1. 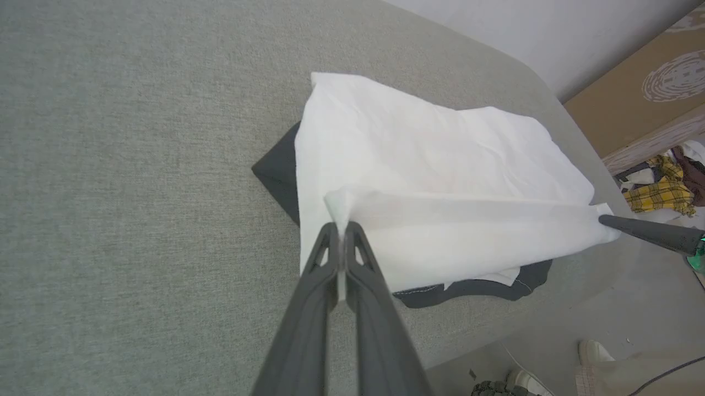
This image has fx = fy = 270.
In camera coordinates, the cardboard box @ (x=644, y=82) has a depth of 29.7 inches.
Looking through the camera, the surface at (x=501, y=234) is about 8.1 inches away.
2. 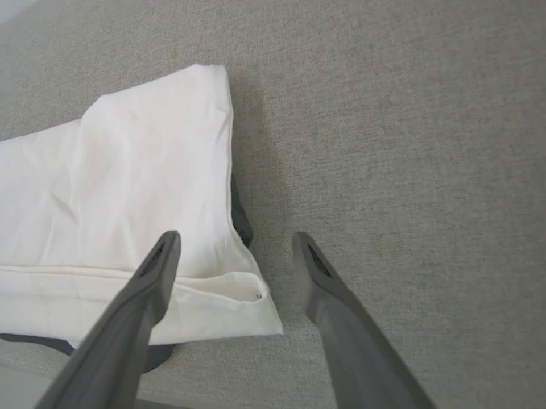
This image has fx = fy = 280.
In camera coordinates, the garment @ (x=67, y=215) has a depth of 7.0 inches.
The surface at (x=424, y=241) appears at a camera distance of 5.9 inches.
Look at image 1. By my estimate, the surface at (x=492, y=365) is 25.1 inches from the camera.
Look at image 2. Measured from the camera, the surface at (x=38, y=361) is 8.3 inches away.
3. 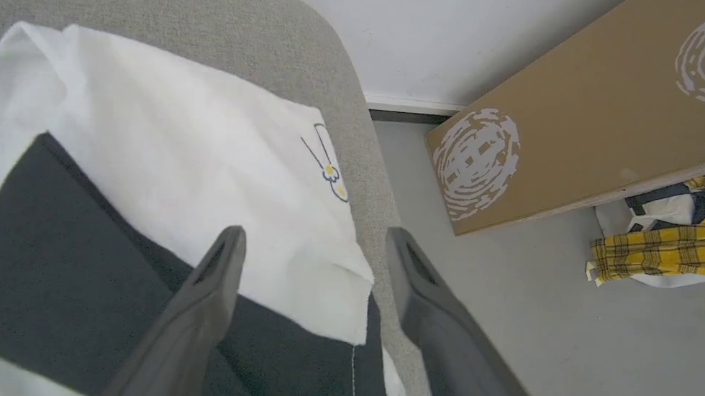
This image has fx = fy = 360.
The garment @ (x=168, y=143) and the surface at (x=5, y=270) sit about 2.8 inches from each other.
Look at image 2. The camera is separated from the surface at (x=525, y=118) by 5.8 inches.
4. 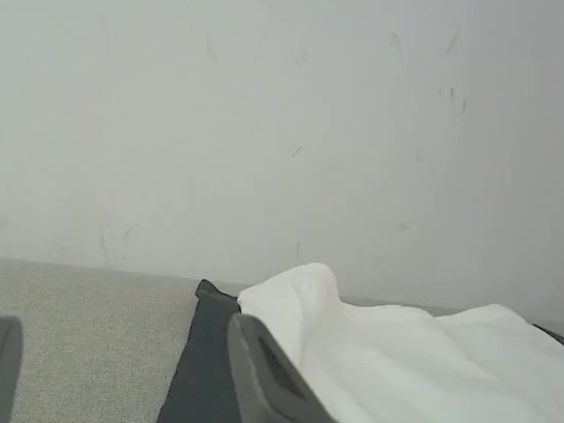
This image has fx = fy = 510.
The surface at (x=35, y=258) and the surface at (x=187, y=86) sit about 12.2 inches from each other.
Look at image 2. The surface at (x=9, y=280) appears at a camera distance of 6.7 inches.
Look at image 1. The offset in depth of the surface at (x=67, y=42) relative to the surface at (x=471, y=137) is -3.9 inches.
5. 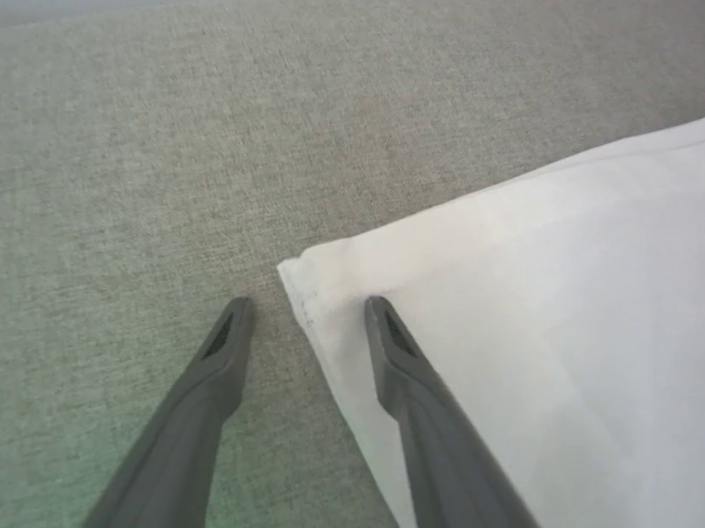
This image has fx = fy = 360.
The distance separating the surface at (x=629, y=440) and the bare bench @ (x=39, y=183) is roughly 8.0 inches.
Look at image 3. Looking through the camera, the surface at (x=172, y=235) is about 5.2 inches away.
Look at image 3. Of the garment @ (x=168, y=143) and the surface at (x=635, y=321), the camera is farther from the surface at (x=635, y=321).
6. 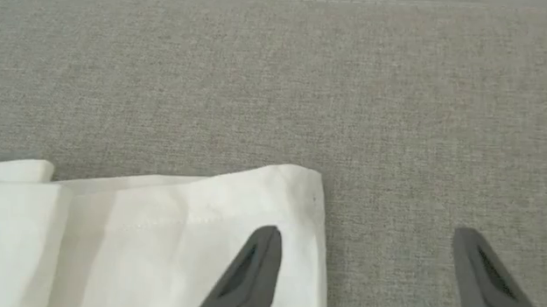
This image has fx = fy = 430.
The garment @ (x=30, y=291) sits 7.7 inches from the camera.
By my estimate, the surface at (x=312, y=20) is 9.3 inches from the camera.
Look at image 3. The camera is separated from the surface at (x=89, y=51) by 5.1 inches.
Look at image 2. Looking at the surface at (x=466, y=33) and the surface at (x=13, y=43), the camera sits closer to the surface at (x=466, y=33).
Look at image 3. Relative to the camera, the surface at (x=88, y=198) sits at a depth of 4.6 inches.
